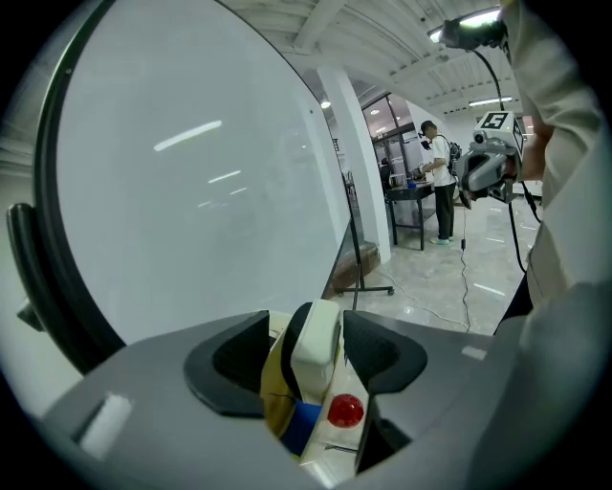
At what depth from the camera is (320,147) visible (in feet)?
1.92

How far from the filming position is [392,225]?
6.621 feet

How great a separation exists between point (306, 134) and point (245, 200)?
1.402ft

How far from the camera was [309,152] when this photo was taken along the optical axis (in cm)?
43.9

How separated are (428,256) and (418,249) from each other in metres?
0.24

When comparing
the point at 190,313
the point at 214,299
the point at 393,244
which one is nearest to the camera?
the point at 190,313

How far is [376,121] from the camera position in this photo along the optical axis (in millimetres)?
4944

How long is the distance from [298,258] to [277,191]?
0.448 ft

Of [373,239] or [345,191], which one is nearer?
[345,191]

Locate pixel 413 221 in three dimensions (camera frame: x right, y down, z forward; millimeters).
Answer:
(1681, -343, 1950)

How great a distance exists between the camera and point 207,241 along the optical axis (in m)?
0.13

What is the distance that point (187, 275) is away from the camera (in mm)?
107

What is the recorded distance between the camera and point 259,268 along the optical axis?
191 millimetres

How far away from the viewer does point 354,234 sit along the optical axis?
117.6cm

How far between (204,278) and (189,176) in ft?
0.33

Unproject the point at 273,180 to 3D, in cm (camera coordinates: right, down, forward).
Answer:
(-5.9, -11.3, 24.3)

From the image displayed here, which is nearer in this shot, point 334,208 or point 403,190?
point 334,208

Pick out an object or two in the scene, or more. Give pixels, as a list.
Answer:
- tray (273, 383)
- red knob (345, 411)
- person (442, 182)
